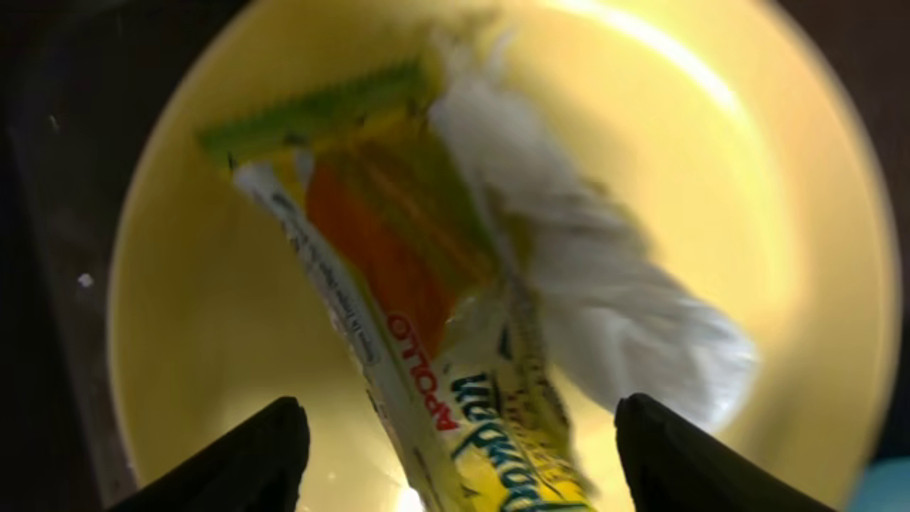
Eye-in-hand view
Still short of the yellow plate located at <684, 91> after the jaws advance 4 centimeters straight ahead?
Yes.
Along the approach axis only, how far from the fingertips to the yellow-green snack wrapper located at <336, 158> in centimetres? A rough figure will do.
3 centimeters.
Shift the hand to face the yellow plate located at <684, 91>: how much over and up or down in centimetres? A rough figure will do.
Right: 6 centimeters and up: 6 centimeters.
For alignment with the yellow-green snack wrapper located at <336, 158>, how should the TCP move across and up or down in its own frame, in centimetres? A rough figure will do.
Left: 3 centimeters and up: 5 centimeters.
